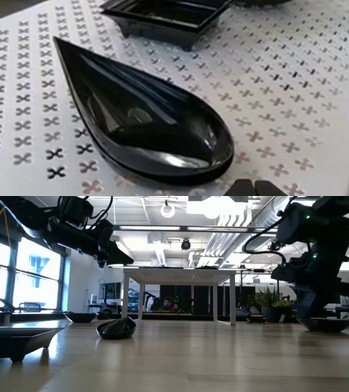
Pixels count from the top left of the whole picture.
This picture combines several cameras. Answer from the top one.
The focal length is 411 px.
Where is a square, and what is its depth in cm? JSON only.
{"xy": [168, 8], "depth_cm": 26.7}
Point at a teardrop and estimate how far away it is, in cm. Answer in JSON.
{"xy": [146, 127], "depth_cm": 16.3}
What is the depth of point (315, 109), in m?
0.199
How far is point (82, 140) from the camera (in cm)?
16.7
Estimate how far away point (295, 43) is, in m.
0.263
